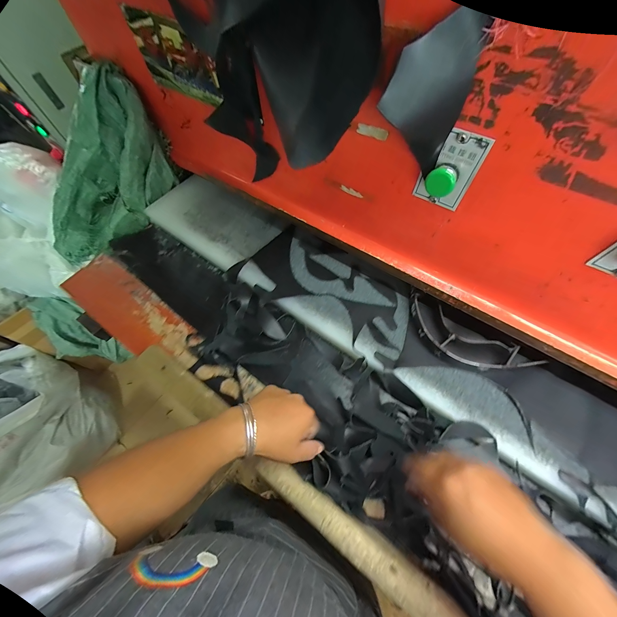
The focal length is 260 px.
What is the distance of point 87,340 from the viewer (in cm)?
106.2

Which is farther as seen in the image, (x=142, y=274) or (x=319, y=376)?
(x=142, y=274)

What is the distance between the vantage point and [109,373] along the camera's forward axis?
135.0cm

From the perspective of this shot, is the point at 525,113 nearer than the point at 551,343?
Yes

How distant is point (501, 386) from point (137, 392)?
156.4cm

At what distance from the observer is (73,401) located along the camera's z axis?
1.087m

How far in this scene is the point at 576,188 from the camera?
257 millimetres

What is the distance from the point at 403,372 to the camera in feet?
1.437

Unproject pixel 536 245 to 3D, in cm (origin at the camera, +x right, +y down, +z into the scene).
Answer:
(28.2, -7.7, 32.2)

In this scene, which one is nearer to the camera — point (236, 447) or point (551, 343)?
point (236, 447)

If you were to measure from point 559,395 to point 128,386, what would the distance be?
165.0 cm

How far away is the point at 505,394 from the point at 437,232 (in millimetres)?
279

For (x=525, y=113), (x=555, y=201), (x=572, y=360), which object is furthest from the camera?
(x=572, y=360)

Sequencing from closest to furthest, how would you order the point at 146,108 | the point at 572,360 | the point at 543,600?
the point at 543,600 < the point at 572,360 < the point at 146,108

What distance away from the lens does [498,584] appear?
323mm

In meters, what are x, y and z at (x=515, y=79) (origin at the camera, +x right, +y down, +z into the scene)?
(0.180, -0.200, 0.227)

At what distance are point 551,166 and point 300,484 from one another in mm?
465

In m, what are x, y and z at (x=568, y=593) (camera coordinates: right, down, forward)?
(0.196, 0.215, 0.197)

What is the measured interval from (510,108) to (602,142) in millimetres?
81

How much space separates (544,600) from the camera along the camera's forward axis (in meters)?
0.201

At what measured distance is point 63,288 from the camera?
54.4 cm

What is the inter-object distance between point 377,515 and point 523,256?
402 millimetres

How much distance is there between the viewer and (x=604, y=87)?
0.203m
